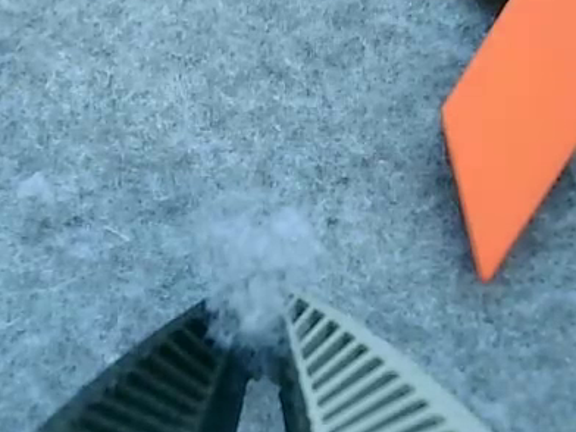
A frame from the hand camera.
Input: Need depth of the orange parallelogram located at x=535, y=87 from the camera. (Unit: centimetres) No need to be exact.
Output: About 11 cm.
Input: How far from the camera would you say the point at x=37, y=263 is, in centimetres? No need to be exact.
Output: It's about 13 cm away.
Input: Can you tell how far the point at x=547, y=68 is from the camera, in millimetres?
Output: I'd say 114 mm.
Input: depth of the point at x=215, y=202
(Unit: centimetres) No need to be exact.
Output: It's roughly 13 cm from the lens.
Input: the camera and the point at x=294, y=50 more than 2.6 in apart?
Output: yes
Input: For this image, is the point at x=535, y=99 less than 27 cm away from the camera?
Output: yes
